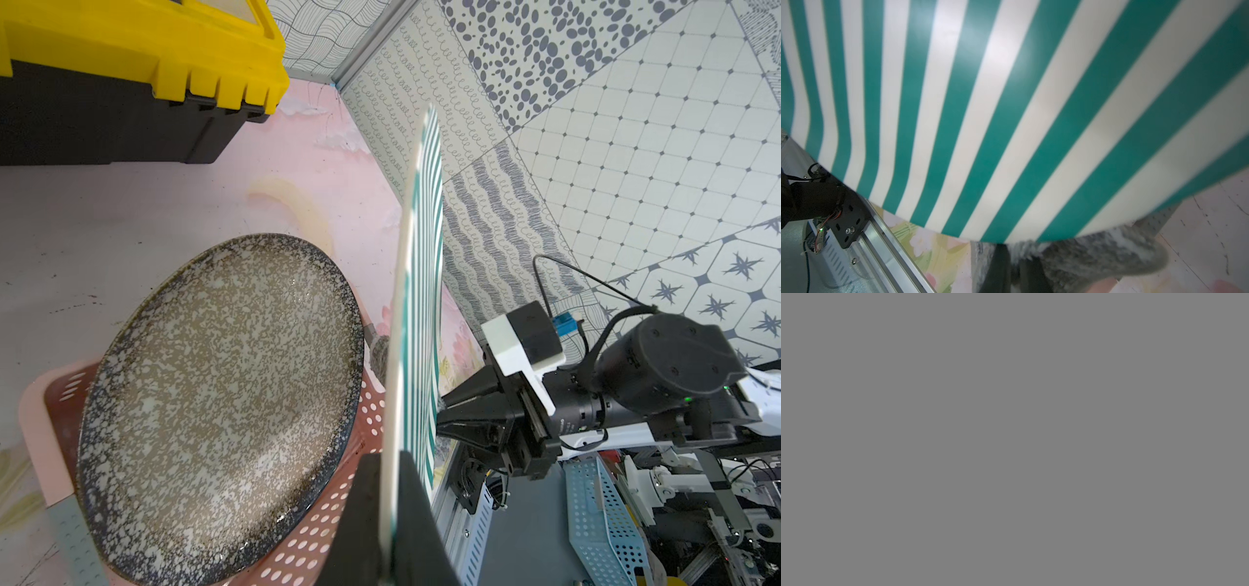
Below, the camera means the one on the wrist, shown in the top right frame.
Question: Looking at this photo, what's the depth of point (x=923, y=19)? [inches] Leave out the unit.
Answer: 1.8

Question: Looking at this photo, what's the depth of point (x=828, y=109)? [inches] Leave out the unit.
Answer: 2.9

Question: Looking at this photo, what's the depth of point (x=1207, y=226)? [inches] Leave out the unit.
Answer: 7.2

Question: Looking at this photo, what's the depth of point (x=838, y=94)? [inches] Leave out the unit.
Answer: 2.6

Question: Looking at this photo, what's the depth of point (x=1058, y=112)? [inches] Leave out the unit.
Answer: 1.9

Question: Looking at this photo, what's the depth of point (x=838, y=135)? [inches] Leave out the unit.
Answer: 3.1

